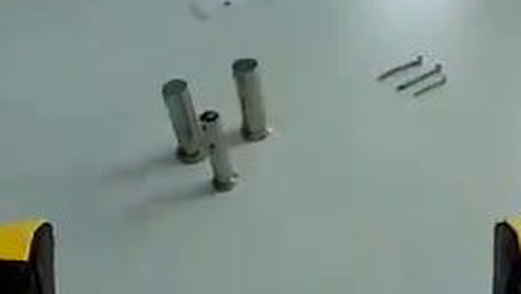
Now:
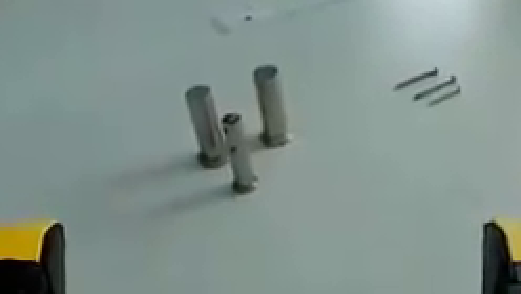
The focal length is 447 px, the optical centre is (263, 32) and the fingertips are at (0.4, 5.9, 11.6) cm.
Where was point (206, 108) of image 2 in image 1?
[184, 103]
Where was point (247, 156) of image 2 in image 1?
[226, 152]
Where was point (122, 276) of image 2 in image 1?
[107, 274]
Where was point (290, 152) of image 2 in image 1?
[272, 145]
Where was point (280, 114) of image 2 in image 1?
[260, 108]
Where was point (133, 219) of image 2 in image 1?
[116, 216]
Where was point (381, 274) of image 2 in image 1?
[367, 271]
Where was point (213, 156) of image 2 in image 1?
[191, 151]
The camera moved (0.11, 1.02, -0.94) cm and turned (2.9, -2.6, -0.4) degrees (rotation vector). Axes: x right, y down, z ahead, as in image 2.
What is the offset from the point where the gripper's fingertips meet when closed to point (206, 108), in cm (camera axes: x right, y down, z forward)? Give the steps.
Same point in image 1: (184, 103)
Lens distortion: small
With the camera's turn undone = (184, 103) rotated by (-2.9, 2.6, 0.4) degrees = (204, 125)
Shift in y = 125 - 108 = 17 px
Pixels from centre = 125 - 32 = 93 px
Depth = (focal length × move down - pixels from centre × move ahead) / shift = (447 × 1.02 - 93 × (-0.94)) / 17 = (455.94 - (-87.42)) / 17 = 543.36 / 17 = 32.0 cm
Right of the camera = (x - centre x) × depth / focal length = (206 - 263) × 32.0 / 447 = -4.1 cm
Down from the camera = (y - centre y) × depth / focal length = (108 - 32) × 32.0 / 447 = 5.4 cm
Offset = (right, down, depth) - fingertips = (-4.1, 5.4, 32.0) - (0.4, 5.9, 11.6) = (-4.5, -0.5, 20.4) cm
Between the fingers? no
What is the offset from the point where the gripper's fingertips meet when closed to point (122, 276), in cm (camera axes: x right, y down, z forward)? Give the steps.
Same point in image 1: (107, 274)
Lens distortion: too large to triangulate
Estimated depth ≈ 24.9 cm
Right of the camera ≈ -9.2 cm
Down from the camera ≈ 15.9 cm
Offset = (right, down, depth) - fingertips = (-9.2, 15.9, 24.9) - (0.4, 5.9, 11.6) = (-9.6, 10.0, 13.3) cm
Between the fingers? no
